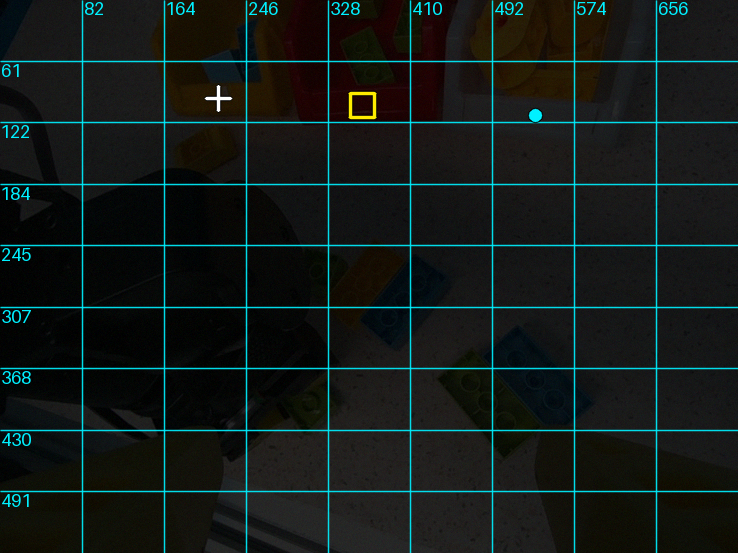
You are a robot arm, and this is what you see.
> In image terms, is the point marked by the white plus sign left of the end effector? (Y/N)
Y
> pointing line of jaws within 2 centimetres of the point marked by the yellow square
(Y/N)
N
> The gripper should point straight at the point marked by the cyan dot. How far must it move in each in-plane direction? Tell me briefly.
Roughly 11.2 centimetres to the right and 3.7 centimetres up.
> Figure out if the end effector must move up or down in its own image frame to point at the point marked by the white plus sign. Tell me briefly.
Move up in the image.
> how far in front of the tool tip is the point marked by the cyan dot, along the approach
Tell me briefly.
26.2 centimetres from the fingertips.
